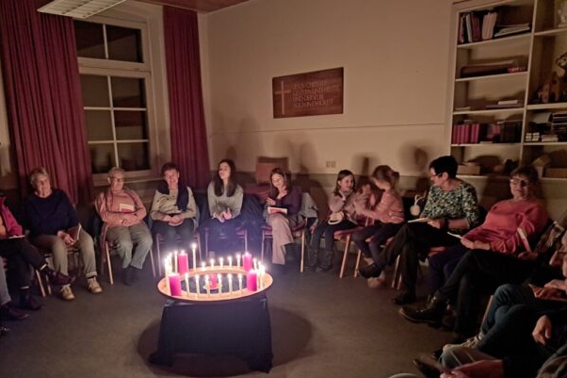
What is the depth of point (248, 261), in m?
3.48
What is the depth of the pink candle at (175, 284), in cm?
300.5
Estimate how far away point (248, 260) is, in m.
3.48
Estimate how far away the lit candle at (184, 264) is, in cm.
348.0
